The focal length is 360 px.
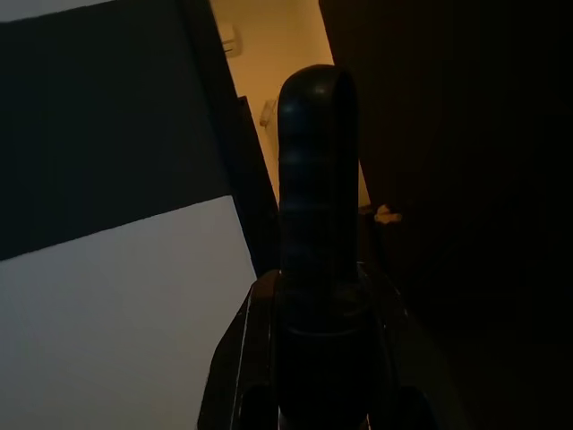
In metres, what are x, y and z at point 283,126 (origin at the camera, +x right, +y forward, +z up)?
(-0.001, 0.069, 0.016)

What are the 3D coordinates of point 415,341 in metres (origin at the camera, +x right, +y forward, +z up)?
(0.025, 0.069, -0.025)

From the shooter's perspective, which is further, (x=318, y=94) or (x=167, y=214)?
(x=167, y=214)

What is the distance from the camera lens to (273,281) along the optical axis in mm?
86

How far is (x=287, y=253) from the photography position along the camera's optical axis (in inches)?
2.87

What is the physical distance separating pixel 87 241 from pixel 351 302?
0.342 meters

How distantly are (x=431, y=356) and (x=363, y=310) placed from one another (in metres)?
0.015

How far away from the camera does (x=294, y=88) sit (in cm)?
6.8

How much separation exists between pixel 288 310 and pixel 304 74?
0.047 metres

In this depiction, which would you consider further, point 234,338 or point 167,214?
point 167,214

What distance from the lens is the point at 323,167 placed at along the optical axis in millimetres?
67

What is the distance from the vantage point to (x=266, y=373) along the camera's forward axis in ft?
0.210

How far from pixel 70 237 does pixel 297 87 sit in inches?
13.74

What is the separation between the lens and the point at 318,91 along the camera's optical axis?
66 millimetres

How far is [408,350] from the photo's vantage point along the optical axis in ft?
0.219

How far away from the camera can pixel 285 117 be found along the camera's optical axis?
0.069 m

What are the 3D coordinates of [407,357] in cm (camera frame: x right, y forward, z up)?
(2.2, 6.6, -2.7)

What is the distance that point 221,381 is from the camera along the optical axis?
0.064 metres
